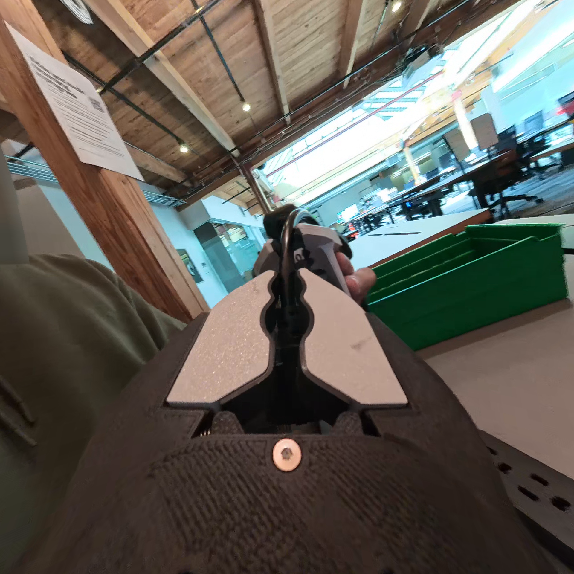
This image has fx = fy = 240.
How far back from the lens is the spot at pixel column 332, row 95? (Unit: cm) About 474cm.
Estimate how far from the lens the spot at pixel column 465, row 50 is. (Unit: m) The camera is 4.81m from the spot at pixel column 465, row 50.
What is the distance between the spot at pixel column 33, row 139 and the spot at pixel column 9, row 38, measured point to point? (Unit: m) They're about 0.28m apart.
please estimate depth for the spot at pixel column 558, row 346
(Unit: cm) Close to 26cm.
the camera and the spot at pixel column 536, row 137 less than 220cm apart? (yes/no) no
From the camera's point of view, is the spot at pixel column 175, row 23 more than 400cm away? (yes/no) no
